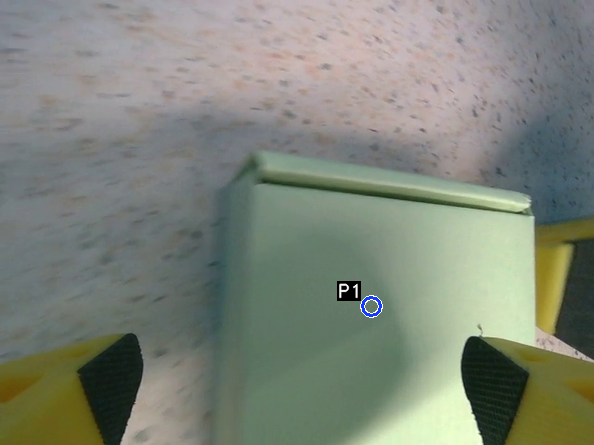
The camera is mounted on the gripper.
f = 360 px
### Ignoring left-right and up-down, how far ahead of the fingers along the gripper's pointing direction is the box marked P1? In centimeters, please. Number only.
1.4

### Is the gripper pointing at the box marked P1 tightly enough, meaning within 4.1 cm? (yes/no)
yes

